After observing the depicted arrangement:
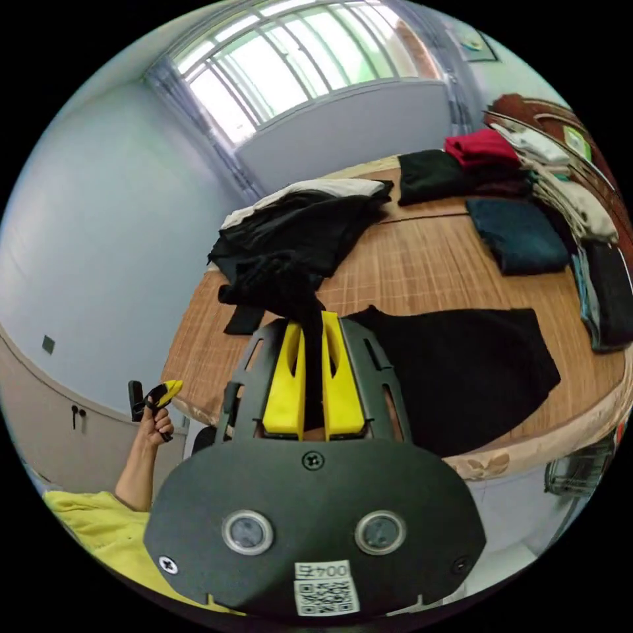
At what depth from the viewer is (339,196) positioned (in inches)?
27.70

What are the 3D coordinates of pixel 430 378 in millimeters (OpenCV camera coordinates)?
(248, 125, 349)

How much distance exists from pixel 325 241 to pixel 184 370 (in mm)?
911

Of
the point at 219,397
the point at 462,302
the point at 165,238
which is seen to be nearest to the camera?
the point at 462,302

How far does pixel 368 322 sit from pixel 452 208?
64.0cm

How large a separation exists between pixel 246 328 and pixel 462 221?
3.124 ft

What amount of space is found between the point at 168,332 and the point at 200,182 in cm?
176.6

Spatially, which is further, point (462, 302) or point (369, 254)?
point (369, 254)

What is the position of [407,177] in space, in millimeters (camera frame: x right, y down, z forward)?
(431, -688, 660)

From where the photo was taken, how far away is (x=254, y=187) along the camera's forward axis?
1997mm

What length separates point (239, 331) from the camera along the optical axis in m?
0.713

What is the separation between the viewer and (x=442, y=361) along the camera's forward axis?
0.354 metres

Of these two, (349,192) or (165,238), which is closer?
(349,192)

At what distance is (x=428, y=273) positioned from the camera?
0.489 meters

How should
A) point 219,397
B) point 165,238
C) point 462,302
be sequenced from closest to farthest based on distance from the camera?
1. point 462,302
2. point 219,397
3. point 165,238

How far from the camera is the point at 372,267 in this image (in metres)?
0.595

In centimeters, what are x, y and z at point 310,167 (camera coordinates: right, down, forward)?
(-9.2, -179.8, 171.9)

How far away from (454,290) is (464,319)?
100 mm

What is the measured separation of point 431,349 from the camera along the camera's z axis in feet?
1.227

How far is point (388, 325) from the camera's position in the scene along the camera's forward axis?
44.0 centimetres

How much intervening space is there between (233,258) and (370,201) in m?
0.855

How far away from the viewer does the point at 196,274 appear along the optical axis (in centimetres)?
167.0

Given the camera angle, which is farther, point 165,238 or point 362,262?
point 165,238
